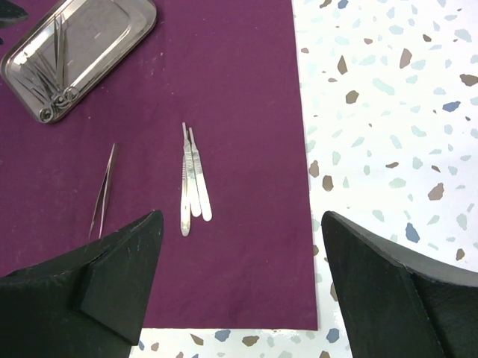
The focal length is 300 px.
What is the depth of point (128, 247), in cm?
10.6
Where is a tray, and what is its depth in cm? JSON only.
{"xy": [103, 29], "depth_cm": 44.7}
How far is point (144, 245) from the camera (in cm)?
12.1
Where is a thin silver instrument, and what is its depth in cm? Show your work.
Pixel: (205, 203)
Edge pixels: (191, 127), (208, 220)
Size in the image = sqrt((208 - 191)**2 + (220 - 127)**2) = 95 px
True size ~ 12.4 cm
Depth = focal length * true size / size in the image = 300 * 12.4 / 95 = 39.2 cm
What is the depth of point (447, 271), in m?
0.071
